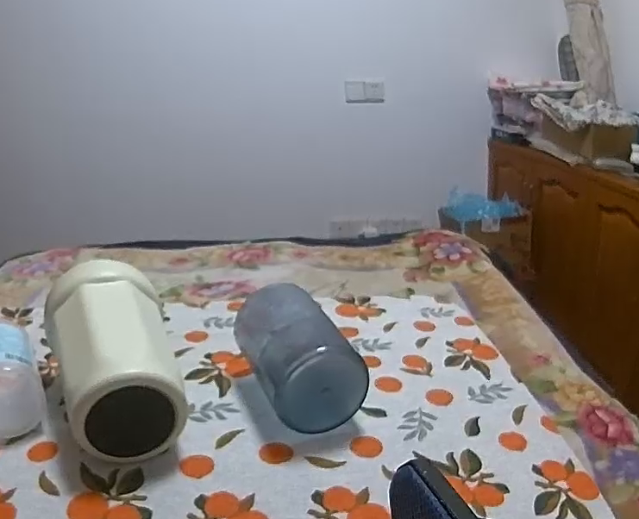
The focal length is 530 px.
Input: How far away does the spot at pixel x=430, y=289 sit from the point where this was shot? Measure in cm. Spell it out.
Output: One hundred twenty-six centimetres
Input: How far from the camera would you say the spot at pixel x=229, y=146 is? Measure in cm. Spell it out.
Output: Two hundred twenty centimetres
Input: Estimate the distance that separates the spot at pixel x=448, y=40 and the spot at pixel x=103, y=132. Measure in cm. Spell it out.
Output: One hundred fifty-seven centimetres
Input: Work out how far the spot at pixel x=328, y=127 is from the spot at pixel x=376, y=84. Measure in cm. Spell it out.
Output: Twenty-nine centimetres
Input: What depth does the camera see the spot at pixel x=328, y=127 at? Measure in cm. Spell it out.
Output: Two hundred twenty-four centimetres
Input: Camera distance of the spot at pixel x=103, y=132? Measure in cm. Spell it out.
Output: Two hundred eight centimetres
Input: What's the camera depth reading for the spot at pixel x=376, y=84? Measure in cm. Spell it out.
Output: Two hundred twenty-one centimetres
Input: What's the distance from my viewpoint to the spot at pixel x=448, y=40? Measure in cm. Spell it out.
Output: Two hundred twenty centimetres
